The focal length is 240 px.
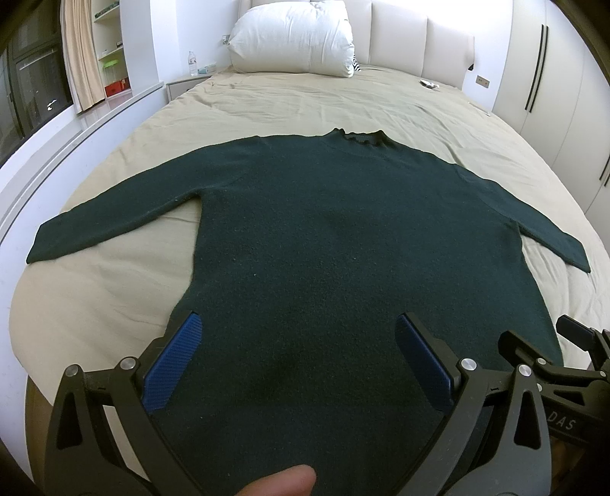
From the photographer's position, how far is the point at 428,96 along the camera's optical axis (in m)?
0.846

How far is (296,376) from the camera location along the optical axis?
0.572 ft

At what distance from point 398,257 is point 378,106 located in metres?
0.624

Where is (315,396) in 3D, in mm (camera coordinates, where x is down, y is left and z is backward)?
(117, -13, -164)

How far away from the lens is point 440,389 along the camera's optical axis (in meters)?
0.062

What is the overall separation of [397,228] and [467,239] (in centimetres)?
12.1

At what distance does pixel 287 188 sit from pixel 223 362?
23.9cm

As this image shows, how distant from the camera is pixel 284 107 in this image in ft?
1.871

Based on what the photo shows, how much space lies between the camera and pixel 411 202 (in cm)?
32.4

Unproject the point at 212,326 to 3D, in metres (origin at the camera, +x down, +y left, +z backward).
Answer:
(0.070, 0.079, -0.199)

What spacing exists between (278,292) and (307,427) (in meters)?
0.127

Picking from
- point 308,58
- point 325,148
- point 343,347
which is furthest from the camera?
point 308,58

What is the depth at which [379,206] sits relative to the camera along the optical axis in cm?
31.2

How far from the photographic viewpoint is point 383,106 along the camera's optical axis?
64.5 cm

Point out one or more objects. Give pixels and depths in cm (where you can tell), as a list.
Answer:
- beige bed [297, 102]: 60.2 cm
- water bottle [193, 63]
- padded headboard [419, 38]
- dark green sweater [323, 236]: 27.6 cm
- white pillow [293, 34]

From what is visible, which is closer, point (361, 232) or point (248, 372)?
point (248, 372)

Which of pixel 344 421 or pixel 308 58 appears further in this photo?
pixel 308 58

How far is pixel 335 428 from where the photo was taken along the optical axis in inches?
5.73
